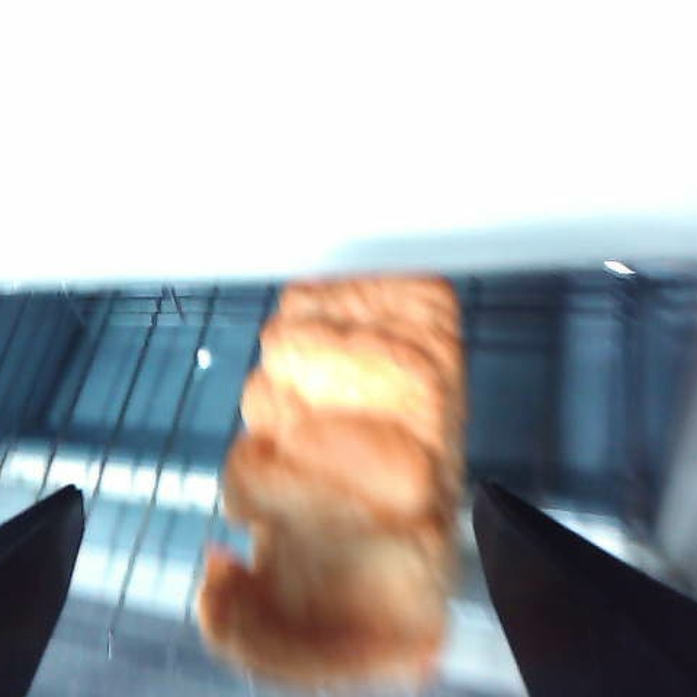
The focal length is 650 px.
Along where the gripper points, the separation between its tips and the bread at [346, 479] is 1.6 cm.
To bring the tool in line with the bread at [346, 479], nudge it right.
